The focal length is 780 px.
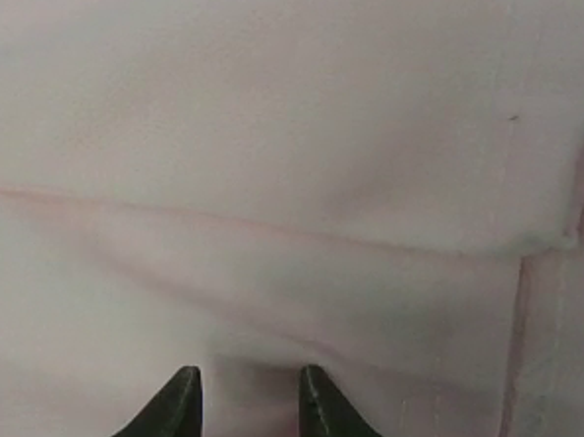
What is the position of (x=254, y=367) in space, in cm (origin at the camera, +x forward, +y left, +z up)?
(15.5, 0.8, -3.0)

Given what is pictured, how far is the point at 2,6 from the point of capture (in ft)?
0.56

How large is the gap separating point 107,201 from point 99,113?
0.02 m

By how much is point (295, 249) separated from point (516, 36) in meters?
0.05

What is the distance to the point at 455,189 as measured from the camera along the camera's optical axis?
0.14 metres

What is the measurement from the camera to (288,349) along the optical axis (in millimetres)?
152

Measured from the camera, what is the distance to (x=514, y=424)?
136 millimetres

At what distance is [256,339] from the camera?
0.503 feet

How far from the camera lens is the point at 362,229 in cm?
14.3

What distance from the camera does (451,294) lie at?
0.14 meters

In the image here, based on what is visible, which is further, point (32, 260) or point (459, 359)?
point (32, 260)

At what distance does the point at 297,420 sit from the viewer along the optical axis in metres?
0.15

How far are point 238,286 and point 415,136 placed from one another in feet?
0.15

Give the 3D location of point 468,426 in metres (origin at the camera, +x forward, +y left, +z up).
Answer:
(0.140, -0.032, -0.038)

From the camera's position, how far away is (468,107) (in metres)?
0.14

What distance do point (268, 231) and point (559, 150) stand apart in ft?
0.18

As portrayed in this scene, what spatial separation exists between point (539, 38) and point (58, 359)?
12.0 cm

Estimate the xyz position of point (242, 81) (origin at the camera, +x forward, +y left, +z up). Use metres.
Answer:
(0.150, 0.010, 0.026)

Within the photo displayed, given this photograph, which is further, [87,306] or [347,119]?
[87,306]

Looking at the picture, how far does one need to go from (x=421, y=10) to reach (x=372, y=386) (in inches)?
2.70
